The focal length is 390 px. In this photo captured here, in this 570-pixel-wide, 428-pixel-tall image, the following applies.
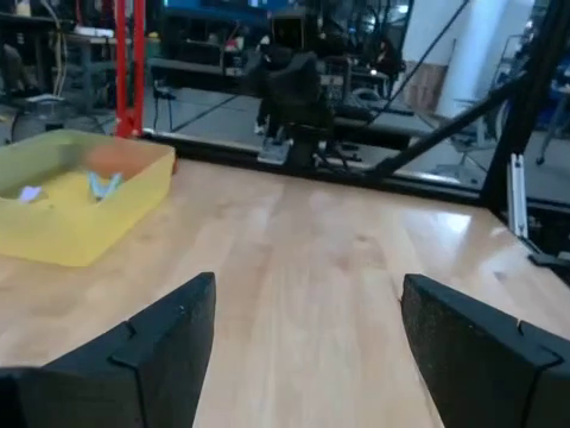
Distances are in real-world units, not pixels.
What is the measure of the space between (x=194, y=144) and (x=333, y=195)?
314mm

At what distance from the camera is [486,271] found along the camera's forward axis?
19.29 inches

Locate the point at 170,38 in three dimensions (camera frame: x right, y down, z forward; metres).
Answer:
(-0.312, -0.477, 1.035)

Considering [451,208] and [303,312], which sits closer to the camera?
[303,312]

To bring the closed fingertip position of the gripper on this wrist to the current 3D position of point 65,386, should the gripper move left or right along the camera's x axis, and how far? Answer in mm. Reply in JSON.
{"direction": "left", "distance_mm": 30}

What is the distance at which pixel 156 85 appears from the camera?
1084mm

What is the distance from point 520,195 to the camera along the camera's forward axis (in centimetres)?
64.9

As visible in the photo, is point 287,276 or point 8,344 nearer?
point 8,344

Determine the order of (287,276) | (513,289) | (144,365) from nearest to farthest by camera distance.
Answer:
1. (144,365)
2. (287,276)
3. (513,289)

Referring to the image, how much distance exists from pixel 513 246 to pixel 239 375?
0.478 m

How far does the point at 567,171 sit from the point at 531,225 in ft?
15.744

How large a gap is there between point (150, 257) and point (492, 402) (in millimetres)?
386

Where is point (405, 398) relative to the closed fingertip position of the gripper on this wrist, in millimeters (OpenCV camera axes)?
(84, 117, 178)

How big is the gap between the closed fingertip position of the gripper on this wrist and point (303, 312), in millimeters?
264

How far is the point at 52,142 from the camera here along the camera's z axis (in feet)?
1.793

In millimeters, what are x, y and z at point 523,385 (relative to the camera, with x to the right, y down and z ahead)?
(39, 28, 63)

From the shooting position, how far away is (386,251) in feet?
1.648

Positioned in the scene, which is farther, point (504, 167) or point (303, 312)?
point (504, 167)

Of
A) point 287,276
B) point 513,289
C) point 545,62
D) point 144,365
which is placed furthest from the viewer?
point 545,62

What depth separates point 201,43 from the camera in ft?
3.379

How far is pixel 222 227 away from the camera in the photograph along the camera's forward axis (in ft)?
1.638

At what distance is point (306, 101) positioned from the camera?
1.697 ft

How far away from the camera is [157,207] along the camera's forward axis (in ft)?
1.716

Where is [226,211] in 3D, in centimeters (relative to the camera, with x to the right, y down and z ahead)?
(-8.4, -0.4, 54.8)

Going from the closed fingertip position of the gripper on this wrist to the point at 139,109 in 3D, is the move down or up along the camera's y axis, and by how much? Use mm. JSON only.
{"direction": "up", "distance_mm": 188}

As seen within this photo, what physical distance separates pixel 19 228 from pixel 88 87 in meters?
4.030

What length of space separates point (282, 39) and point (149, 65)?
2.164 feet
